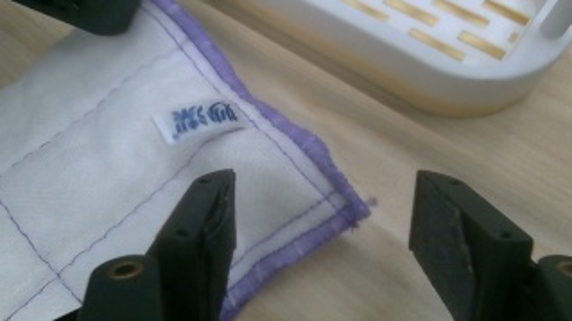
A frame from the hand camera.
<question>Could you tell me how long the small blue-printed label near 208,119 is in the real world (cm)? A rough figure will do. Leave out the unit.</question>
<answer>3</answer>
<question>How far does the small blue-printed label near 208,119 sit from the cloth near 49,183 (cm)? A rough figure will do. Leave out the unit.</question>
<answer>6</answer>
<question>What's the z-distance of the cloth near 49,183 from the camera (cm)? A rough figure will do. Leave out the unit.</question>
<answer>14</answer>
